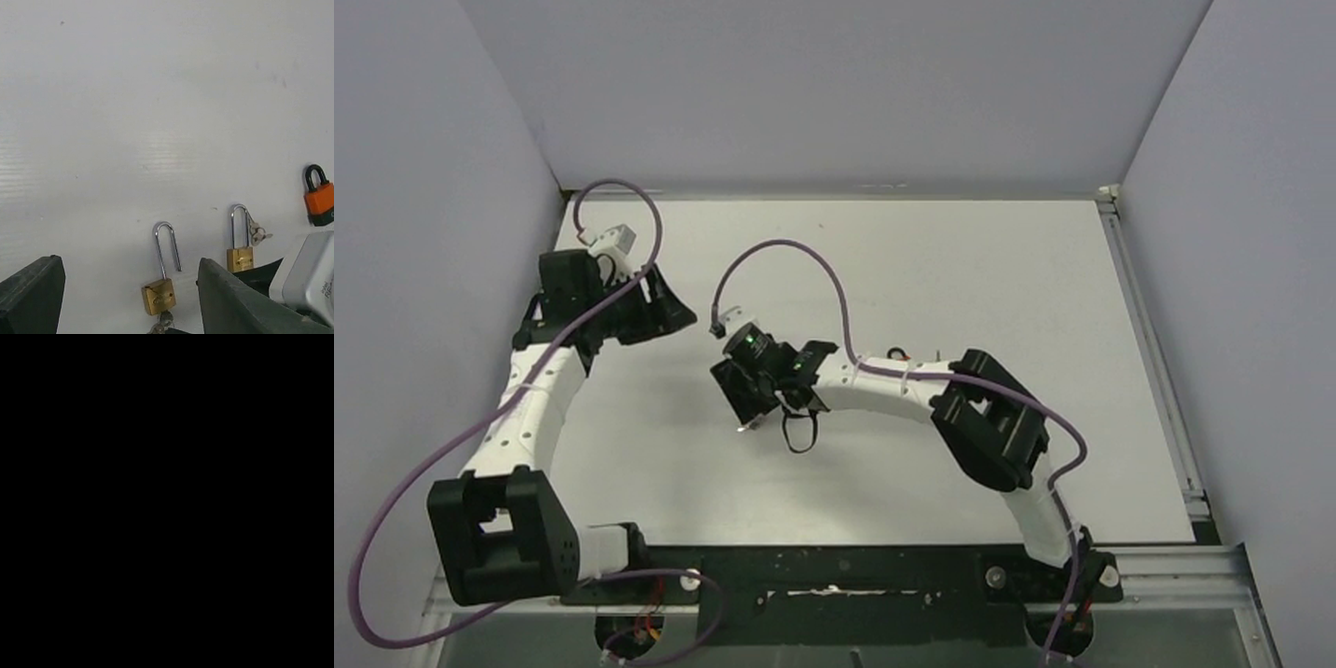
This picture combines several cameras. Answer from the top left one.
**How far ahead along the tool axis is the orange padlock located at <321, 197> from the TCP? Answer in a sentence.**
The remaining forward travel before the fingers are even with the orange padlock located at <321, 197> is 0.222 metres.

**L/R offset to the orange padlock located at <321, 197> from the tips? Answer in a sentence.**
The horizontal offset in the image from the tool tip to the orange padlock located at <321, 197> is 0.219 metres to the right.

